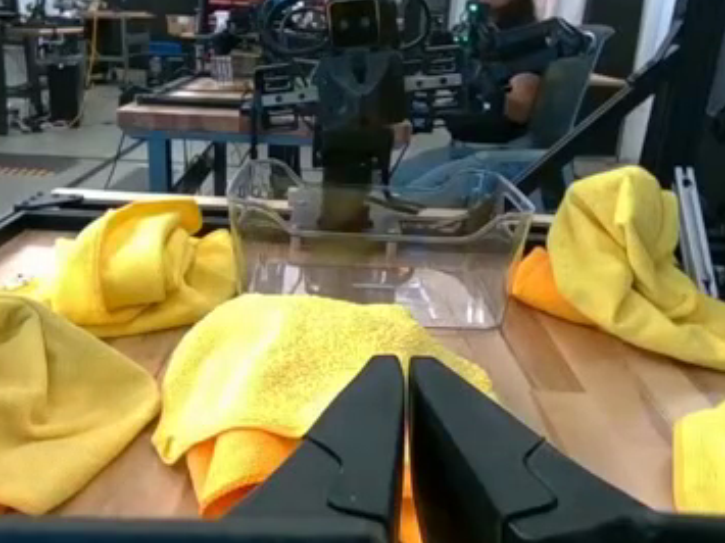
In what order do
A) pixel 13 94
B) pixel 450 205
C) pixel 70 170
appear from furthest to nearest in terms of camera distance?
pixel 13 94, pixel 70 170, pixel 450 205

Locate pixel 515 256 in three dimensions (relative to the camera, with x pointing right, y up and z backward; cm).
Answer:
(13.1, 1.3, -57.1)

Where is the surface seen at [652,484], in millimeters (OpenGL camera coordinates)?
(170, -125, -388)

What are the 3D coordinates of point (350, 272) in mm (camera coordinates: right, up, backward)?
(-11, -1, -551)

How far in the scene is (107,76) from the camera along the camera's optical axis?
4.39 metres

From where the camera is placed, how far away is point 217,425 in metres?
0.34

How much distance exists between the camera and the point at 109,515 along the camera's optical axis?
1.100 feet

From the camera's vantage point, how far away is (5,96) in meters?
4.18

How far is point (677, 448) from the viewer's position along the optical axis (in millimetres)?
400

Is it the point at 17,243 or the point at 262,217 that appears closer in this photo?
the point at 262,217

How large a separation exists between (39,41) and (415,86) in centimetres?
439.1

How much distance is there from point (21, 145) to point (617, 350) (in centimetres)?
441.0

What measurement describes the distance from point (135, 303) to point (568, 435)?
334 millimetres

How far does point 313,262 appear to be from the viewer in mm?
549

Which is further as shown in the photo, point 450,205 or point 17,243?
point 17,243

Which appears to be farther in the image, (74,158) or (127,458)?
(74,158)

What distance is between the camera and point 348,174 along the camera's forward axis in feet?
1.87

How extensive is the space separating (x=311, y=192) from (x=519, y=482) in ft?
1.63

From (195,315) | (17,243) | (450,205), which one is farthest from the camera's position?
(17,243)

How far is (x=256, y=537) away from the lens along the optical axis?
0.04m

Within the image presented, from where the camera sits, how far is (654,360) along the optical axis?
0.54m

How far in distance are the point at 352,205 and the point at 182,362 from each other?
0.21 metres

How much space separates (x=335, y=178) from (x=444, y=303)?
14.2 centimetres
